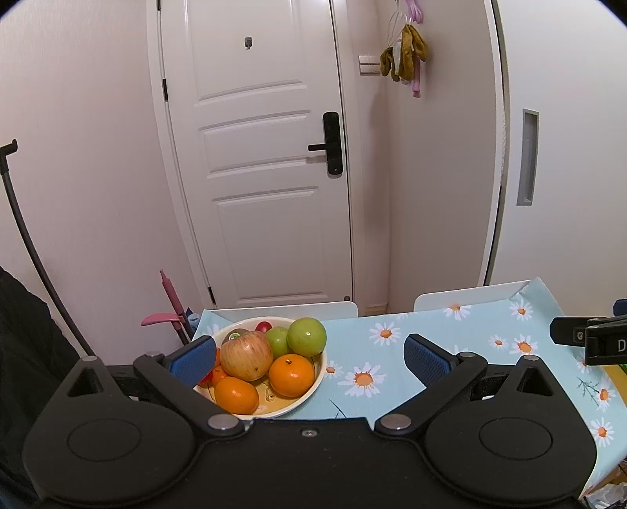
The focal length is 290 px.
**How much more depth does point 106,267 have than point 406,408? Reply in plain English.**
With point 406,408 set to zero depth, point 106,267 sits at 72.2 cm.

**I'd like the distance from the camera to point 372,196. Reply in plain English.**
The camera sees point 372,196 at a depth of 128.7 cm.

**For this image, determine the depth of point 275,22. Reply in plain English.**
From the viewpoint of this photo, point 275,22 is 89.3 cm away.

